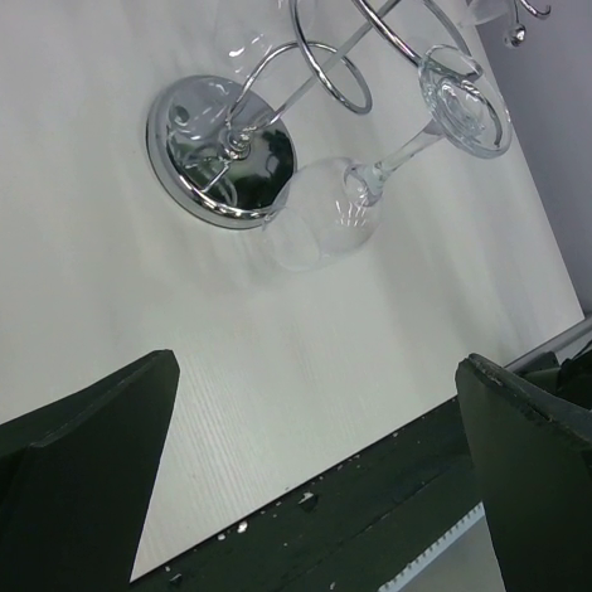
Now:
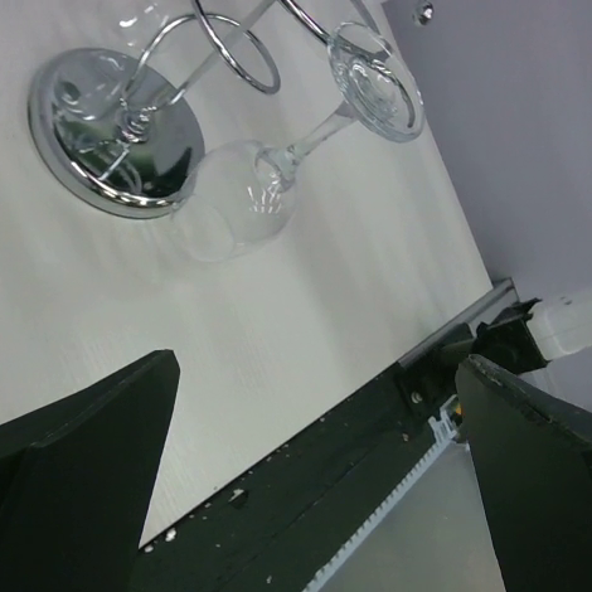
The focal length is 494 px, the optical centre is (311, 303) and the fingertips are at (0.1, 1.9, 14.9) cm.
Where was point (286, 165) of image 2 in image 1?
[373, 181]
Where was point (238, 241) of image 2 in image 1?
[324, 252]
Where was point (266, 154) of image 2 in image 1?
[355, 170]
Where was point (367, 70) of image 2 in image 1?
[456, 90]
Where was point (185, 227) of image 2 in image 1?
[275, 237]
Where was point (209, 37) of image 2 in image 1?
[309, 62]
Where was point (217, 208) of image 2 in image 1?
[305, 220]
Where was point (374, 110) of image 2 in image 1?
[461, 127]
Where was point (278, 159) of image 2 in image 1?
[366, 175]
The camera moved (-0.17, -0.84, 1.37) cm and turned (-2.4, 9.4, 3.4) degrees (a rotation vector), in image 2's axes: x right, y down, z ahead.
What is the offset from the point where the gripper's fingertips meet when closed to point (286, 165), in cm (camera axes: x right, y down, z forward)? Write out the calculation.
Match in image 1: (373, 181)
Lens distortion: small
With the camera's turn undone = (373, 181) rotated by (2.4, -9.4, -3.4) degrees = (284, 158)
Parallax in y = 158 - 165 = -7 px, too small to triangulate
Depth by eye ≈ 32.0 cm
Right of the camera = (x - centre x) × depth / focal length = (286 - 311) × 32.0 / 494 = -1.6 cm
Down from the camera = (y - centre y) × depth / focal length = (165 - 303) × 32.0 / 494 = -8.9 cm
From the fingertips = (right, down, depth) - fingertips = (-1.6, -8.9, 32.0) - (0.1, 1.9, 14.9) = (-1.7, -10.8, 17.1) cm
Is that point where the fingertips would close? no
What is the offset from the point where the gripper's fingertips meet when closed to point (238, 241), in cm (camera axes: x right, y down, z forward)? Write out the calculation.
Match in image 1: (324, 252)
Lens distortion: small, but the point shifts too little to triangulate reliably
Depth by eye ≈ 34.4 cm
Right of the camera = (x - centre x) × depth / focal length = (238 - 311) × 34.4 / 494 = -5.1 cm
Down from the camera = (y - centre y) × depth / focal length = (241 - 303) × 34.4 / 494 = -4.3 cm
From the fingertips = (right, down, depth) - fingertips = (-5.1, -4.3, 34.4) - (0.1, 1.9, 14.9) = (-5.2, -6.2, 19.5) cm
Is that point where the fingertips would close? no
